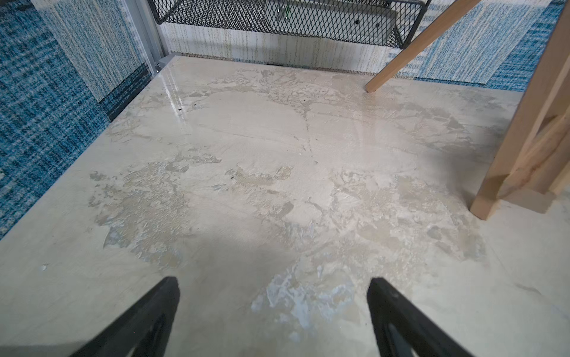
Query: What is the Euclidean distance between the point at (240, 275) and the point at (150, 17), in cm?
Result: 42.4 centimeters
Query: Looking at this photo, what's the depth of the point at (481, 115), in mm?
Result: 296 millimeters
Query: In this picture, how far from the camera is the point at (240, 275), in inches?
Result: 6.1 inches
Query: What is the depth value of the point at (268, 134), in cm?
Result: 25.3 centimeters
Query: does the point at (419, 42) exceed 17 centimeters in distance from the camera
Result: yes
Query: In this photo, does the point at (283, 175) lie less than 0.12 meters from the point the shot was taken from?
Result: no
